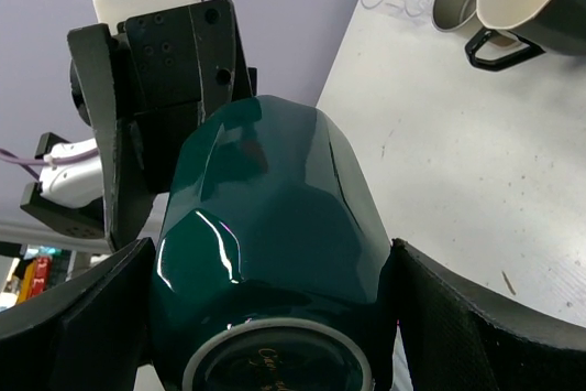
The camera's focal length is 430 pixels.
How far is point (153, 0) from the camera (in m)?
0.23
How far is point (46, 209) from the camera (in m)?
0.49
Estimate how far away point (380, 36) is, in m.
0.71
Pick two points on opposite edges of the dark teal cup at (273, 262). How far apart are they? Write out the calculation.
Physical size ≈ 6.0 cm
Edge pixels: (155, 262), (385, 262)
Apparent size = 385 - 155 = 230 px
